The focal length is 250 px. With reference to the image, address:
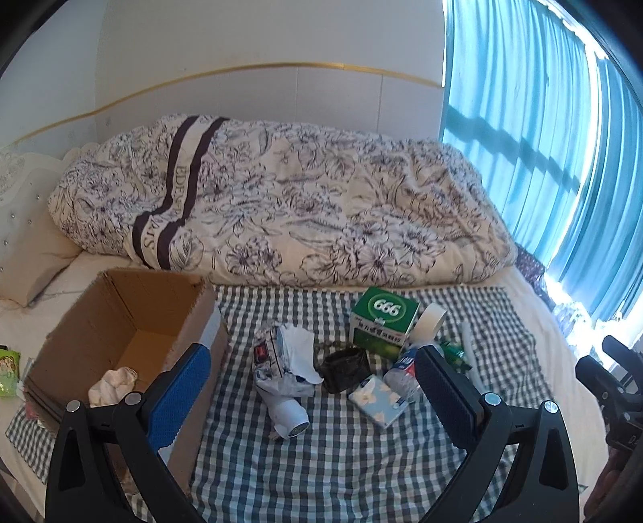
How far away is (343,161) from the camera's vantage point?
65.5 centimetres

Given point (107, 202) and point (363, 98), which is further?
point (363, 98)

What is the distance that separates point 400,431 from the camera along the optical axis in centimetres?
27.5

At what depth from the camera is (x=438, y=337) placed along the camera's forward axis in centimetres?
40.6

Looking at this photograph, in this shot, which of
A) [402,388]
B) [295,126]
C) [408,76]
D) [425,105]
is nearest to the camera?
[402,388]

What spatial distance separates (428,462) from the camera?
0.231 metres

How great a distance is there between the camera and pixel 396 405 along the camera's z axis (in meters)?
0.292

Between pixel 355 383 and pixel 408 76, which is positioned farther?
pixel 408 76

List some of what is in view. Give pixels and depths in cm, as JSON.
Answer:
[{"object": "crumpled white packet", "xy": [281, 374], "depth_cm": 29.4}, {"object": "cardboard box", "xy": [121, 322], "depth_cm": 34.5}, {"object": "white cloth", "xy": [113, 386], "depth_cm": 26.0}]

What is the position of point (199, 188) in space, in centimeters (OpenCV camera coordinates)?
(-33.4, -26.1, 65.1)

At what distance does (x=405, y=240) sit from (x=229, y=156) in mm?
561

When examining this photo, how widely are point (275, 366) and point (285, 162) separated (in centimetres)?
59.3

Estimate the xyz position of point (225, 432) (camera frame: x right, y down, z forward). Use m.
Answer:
(-0.114, 0.209, 0.268)

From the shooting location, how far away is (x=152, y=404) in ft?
0.203

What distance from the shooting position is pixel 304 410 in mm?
286

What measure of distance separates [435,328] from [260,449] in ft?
1.030

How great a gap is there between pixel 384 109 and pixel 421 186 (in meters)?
0.677

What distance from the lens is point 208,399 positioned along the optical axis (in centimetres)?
27.1
